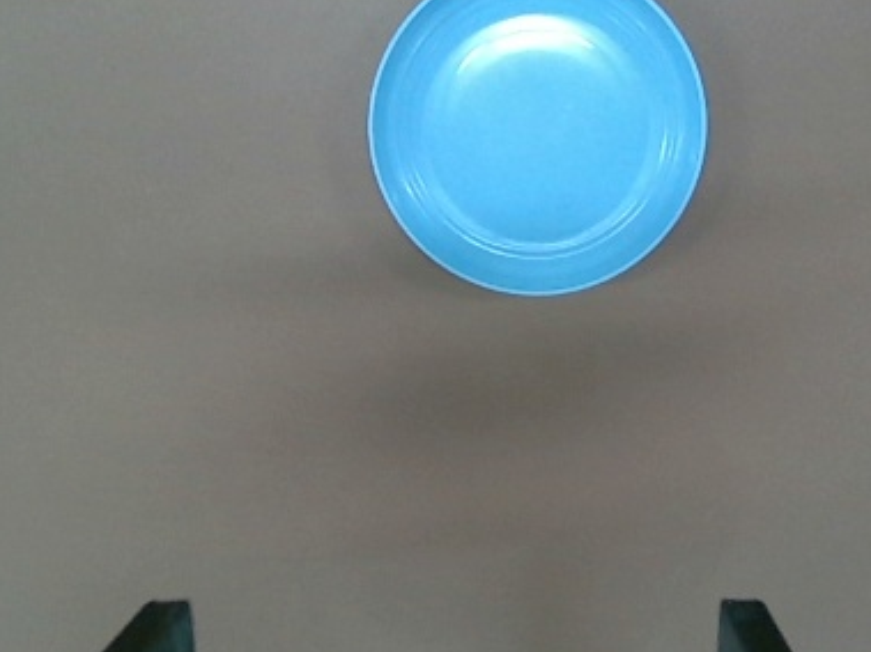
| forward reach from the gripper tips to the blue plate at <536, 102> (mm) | 384 |
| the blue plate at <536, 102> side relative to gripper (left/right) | right |
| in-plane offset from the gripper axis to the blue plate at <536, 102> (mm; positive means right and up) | 22, 138 |
